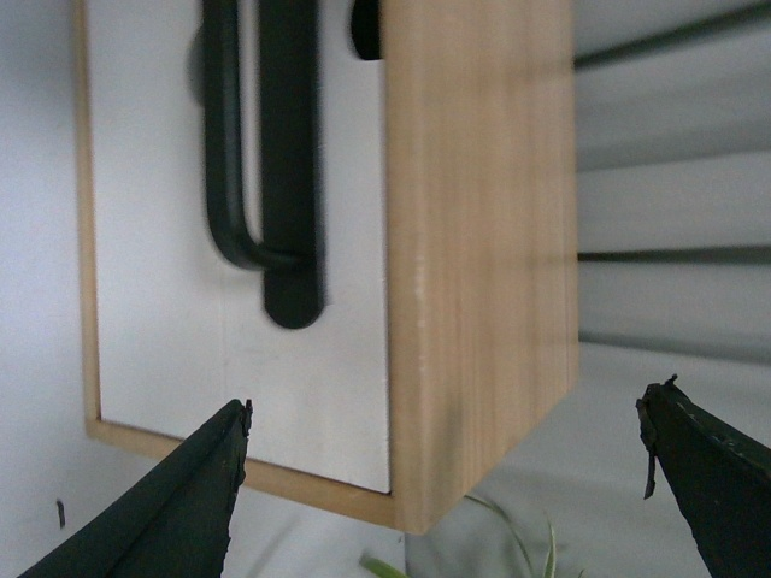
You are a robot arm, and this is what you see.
Teleop check — nudging the hand 4 cm forward, would it still be short of the handle at pixel (289, 157)?
(A) Yes (B) No
Answer: (A)
Would the jaws have to travel up or down in the wrist-cam image to be aimed directly at the handle at pixel (289, 157)?
(A) up (B) down
Answer: (A)
So is the handle at pixel (289, 157) left of the fingers, or right of them?
(A) right (B) left
Answer: (B)
